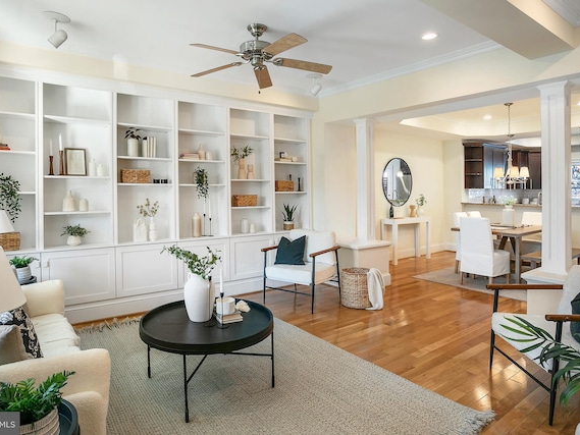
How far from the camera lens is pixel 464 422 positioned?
226 centimetres

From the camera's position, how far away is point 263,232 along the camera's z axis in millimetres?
5376

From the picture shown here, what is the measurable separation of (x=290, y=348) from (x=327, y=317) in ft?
3.21

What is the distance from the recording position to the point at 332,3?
3002 millimetres

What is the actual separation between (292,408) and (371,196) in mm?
3686

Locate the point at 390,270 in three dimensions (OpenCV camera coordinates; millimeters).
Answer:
(1757, 926, 6727)

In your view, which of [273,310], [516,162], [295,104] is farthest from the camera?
[516,162]

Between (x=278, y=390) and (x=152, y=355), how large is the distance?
1.22 metres

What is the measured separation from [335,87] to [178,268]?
327 cm

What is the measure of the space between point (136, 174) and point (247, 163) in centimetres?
166

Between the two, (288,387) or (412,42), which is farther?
(412,42)

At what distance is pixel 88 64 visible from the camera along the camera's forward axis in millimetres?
3900

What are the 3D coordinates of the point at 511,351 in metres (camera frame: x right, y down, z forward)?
(1.86, 1.13, 3.28)

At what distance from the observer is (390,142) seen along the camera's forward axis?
301 inches

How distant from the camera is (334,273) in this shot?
4886 mm

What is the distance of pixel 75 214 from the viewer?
13.7 feet

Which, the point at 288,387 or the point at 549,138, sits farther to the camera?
the point at 549,138

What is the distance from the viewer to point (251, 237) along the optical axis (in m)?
5.24

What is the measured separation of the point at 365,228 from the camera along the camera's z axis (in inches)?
218

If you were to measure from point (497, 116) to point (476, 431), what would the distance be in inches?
260

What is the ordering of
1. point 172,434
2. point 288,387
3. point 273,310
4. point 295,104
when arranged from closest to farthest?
point 172,434 → point 288,387 → point 273,310 → point 295,104

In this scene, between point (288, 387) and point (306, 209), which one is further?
point (306, 209)

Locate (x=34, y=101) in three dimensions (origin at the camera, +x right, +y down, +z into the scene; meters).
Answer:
(-2.71, -1.23, 3.93)
